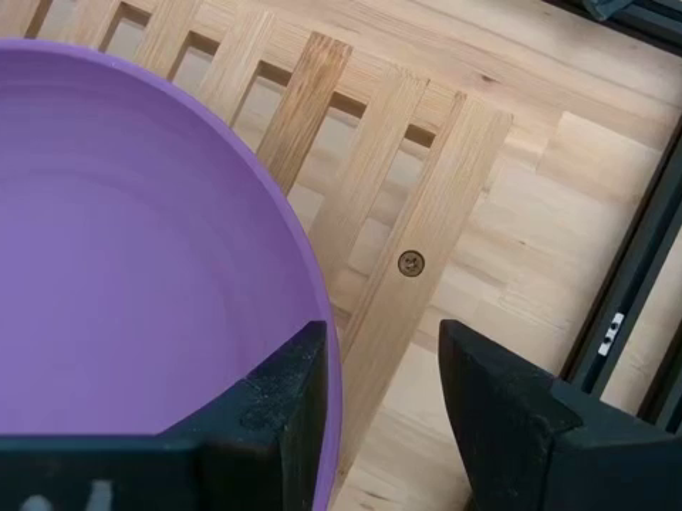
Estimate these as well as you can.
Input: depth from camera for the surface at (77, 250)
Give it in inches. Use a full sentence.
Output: Along the camera's viewing axis, the surface at (77, 250) is 6.1 inches out.
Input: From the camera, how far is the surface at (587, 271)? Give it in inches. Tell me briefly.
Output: The surface at (587, 271) is at a depth of 11.8 inches.
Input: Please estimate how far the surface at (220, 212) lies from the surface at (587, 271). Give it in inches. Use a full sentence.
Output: In the real scene, the surface at (220, 212) and the surface at (587, 271) are separated by 9.9 inches, point to point.
